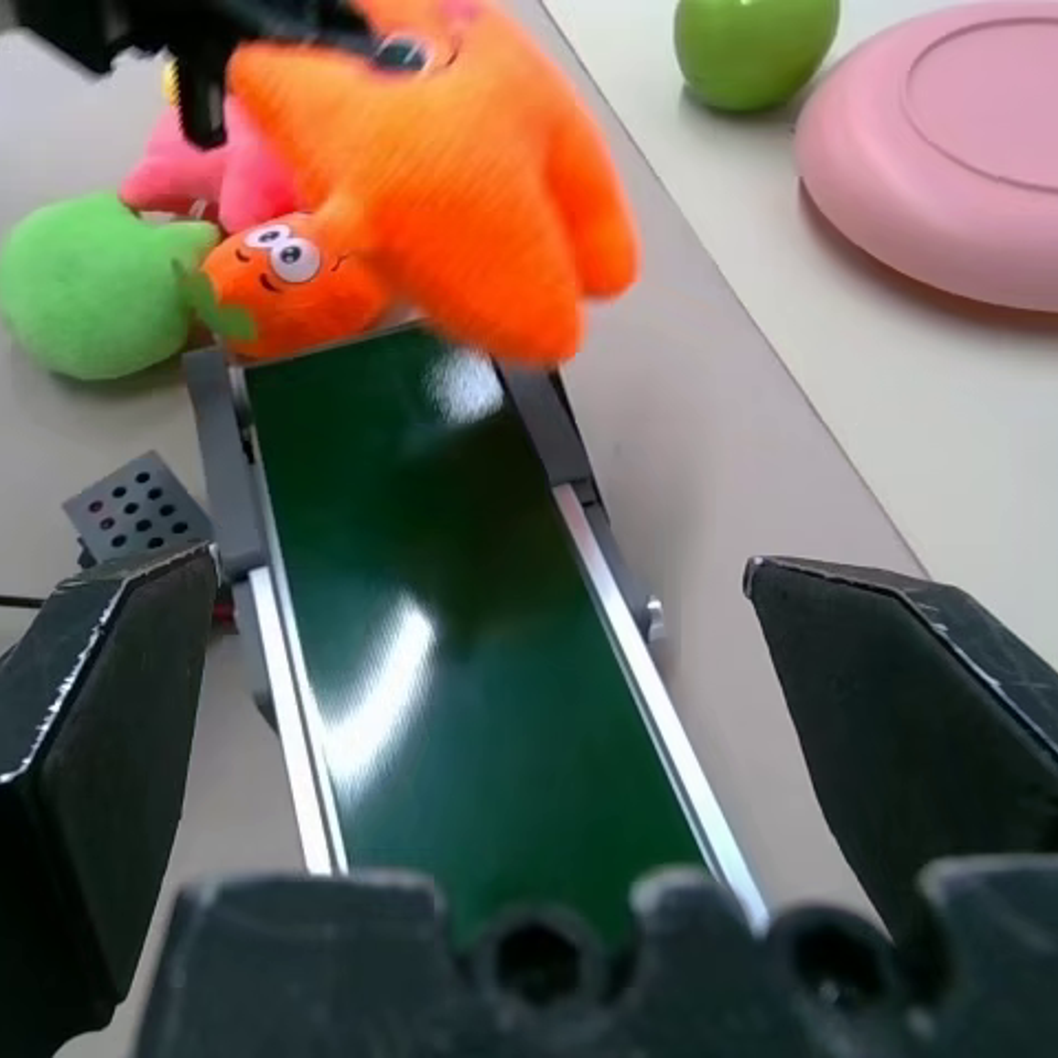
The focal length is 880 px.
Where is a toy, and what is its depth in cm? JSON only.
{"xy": [490, 221], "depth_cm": 18.1}
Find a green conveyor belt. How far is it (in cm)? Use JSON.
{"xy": [494, 770], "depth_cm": 20.7}
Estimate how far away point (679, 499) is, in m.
0.313
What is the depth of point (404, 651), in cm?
22.6
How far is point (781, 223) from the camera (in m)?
0.389
